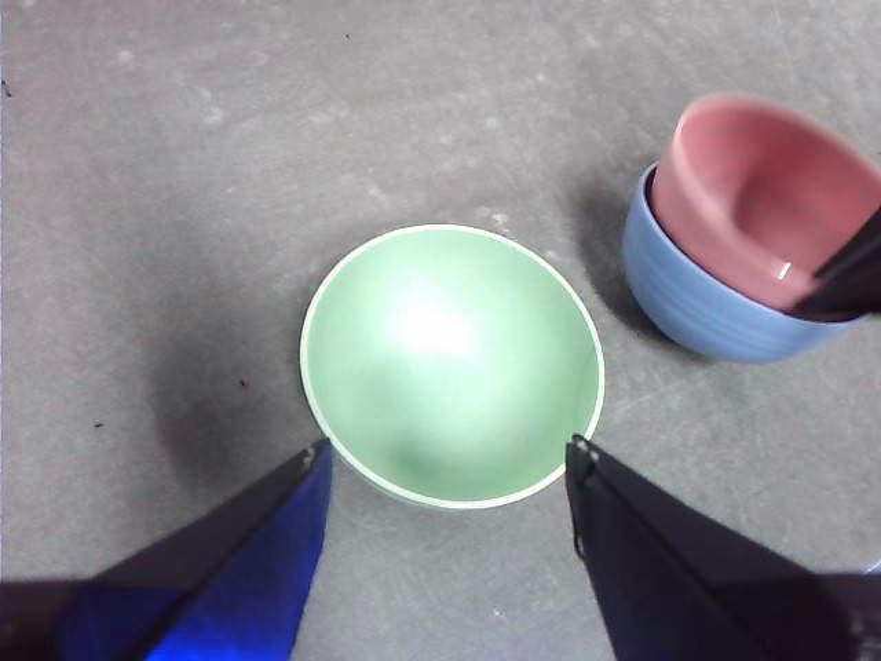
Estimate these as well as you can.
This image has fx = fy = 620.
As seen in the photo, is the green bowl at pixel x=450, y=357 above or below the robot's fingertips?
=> Above
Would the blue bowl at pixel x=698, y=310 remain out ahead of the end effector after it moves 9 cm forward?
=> Yes
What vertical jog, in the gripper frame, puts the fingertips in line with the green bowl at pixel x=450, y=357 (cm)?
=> Down: 7.5 cm
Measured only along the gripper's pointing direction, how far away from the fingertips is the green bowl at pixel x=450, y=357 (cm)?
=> About 23.4 cm
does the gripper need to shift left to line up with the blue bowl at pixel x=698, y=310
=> No
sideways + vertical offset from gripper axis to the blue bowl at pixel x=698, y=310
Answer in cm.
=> Right: 13.0 cm; down: 3.4 cm
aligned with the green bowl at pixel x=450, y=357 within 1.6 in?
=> No
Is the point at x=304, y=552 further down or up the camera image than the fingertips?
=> Down
